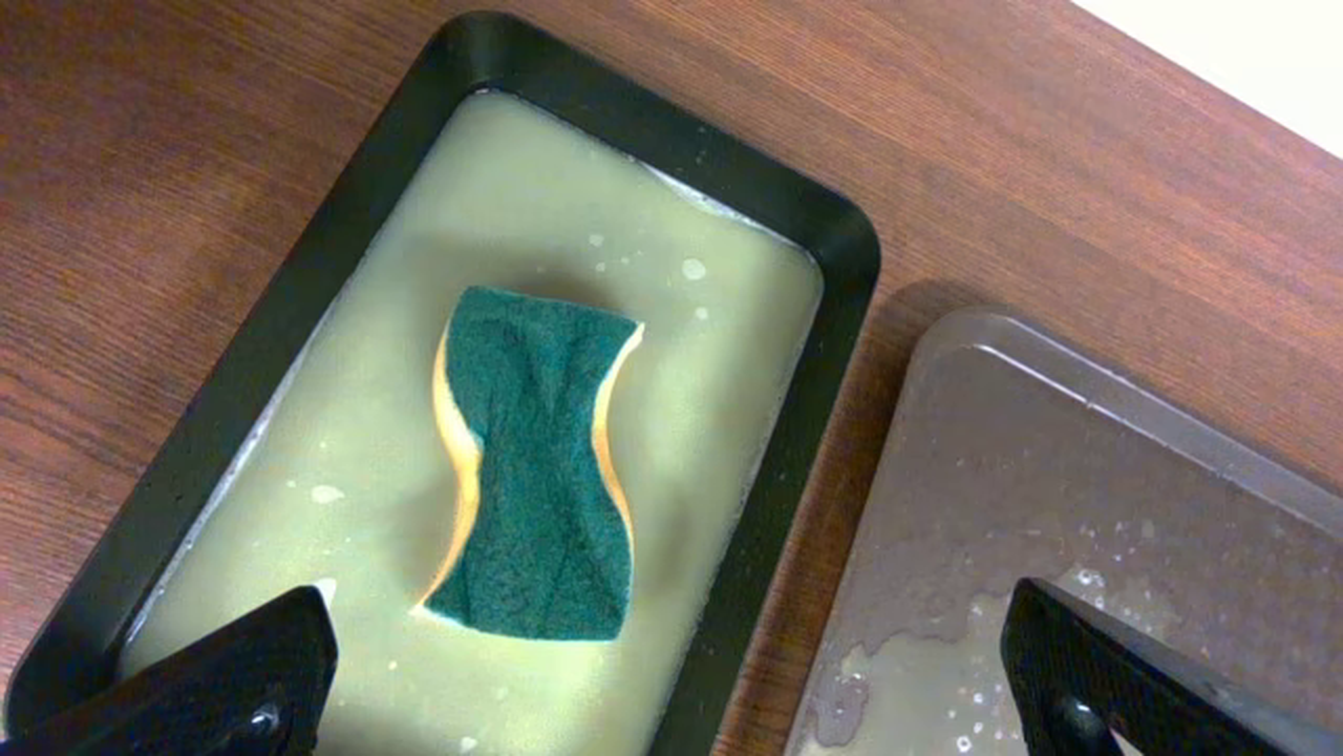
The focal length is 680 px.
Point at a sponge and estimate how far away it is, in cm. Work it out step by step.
Pixel: (538, 565)
Opposite edges: (523, 638), (542, 298)
Size in pixels = √((542 − 523)² + (638 − 298)²) = 341 px
True size ≈ 11.1 cm
Distance = focal length × true size ÷ size in pixels = 680 × 11.1 ÷ 341 = 22.1 cm
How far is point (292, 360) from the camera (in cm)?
23.9
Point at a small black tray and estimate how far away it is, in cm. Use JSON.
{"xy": [487, 53], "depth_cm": 26.9}
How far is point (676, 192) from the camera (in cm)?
29.7
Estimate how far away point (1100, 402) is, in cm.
33.3
